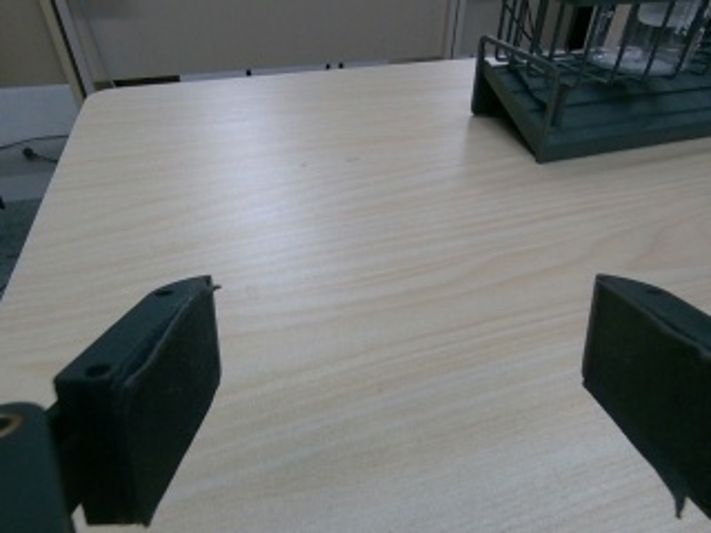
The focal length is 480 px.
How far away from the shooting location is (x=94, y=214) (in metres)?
0.272

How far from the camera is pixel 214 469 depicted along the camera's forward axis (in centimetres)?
15.2

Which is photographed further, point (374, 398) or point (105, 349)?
point (374, 398)

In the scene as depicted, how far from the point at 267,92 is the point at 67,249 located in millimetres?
253

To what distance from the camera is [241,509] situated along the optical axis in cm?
14.3

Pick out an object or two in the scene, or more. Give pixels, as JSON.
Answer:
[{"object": "basket", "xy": [647, 76]}]

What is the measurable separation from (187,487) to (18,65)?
1685mm

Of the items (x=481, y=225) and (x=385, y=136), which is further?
(x=385, y=136)

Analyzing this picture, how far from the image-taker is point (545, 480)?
149 millimetres

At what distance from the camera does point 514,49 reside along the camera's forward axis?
1.132 ft

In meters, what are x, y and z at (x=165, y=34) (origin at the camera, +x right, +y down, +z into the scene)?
(-0.570, -0.699, 1.444)

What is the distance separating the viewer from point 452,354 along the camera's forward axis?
0.189 metres

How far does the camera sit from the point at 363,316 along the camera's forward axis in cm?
20.6

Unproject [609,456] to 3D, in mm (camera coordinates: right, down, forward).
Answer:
(83, 62, 155)

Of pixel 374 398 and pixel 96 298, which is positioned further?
pixel 96 298

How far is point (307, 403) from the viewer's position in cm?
17.1

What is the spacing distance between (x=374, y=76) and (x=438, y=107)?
0.323ft

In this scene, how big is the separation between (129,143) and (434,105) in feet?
0.806
